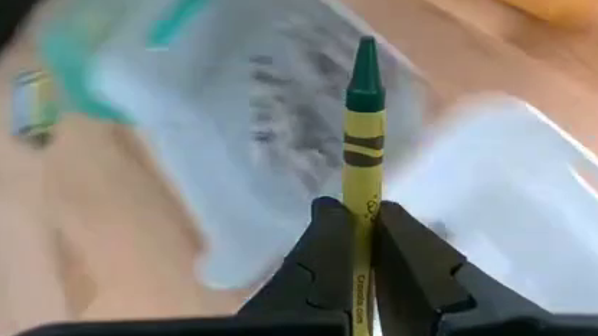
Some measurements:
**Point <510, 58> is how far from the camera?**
Its depth is about 0.259 m.

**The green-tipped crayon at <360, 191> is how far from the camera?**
Its depth is about 0.094 m.

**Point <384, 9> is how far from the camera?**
Its depth is about 0.311 m.

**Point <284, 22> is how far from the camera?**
Its depth is about 0.341 m.

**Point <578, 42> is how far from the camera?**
Its depth is about 0.242 m.

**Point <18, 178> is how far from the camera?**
Its depth is about 0.470 m.

